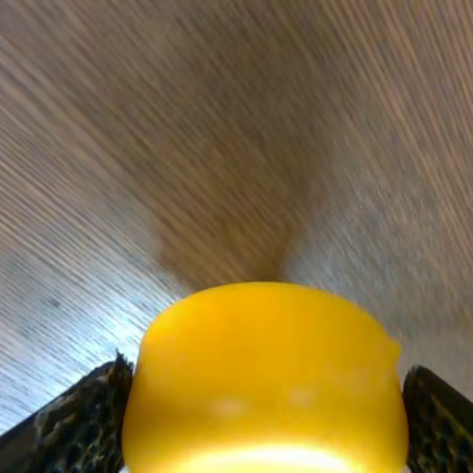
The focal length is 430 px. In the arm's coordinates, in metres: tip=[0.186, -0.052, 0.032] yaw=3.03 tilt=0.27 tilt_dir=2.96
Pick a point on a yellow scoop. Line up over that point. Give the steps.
Yellow scoop: pixel (266, 394)
Spot straight below the gripper: (231, 278)
Gap right in the image ≈ -0.005 m, after correcting for the viewing angle (in raw pixels, the point is right of the landing spot)
Gap up in the image ≈ 0.015 m, after correcting for the viewing angle (in raw pixels, the point is below the landing spot)
Image right, in the arm's axes = (cos(yaw), sin(yaw)) = (cos(3.03), sin(3.03)) = (-0.994, 0.111)
Image up, in the arm's axes = (-sin(yaw), cos(yaw)) = (-0.111, -0.994)
Move = gap right × image right + gap up × image up = -0.005 × (-0.994, 0.111) + 0.015 × (-0.111, -0.994) = (0.003, -0.015) m
Goal = tip + move = (0.186, -0.052) + (0.003, -0.015) = (0.189, -0.067) m
Length of the move = √(0.003² + (-0.015)²) = 0.015 m
Lined up before the move (within 0.02 m)? 0.015 < 0.02, so yes
